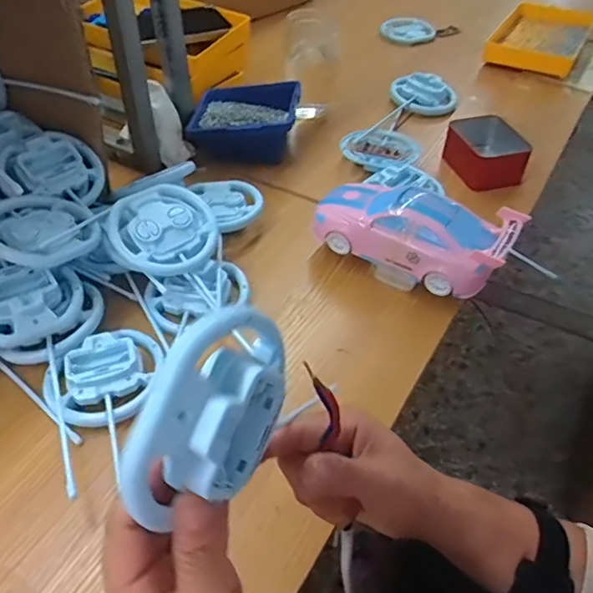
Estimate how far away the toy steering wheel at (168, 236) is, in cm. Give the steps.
Edge pixels: (103, 230), (219, 230)
Actual span ≈ 11.4 cm
Span in pixels = 219 − 103 = 116 px
Focal length ≈ 550 px
Distance from the camera = focal length × actual span ÷ span in pixels = 550 × 11.4 ÷ 116 = 54.1 cm
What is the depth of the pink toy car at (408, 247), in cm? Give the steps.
Edge pixels: (314, 217), (506, 259)
Actual span ≈ 20.1 cm
Span in pixels = √((506 − 314)² + (259 − 217)²) = 197 px
Distance from the camera = focal length × actual span ÷ span in pixels = 550 × 20.1 ÷ 197 = 56.1 cm
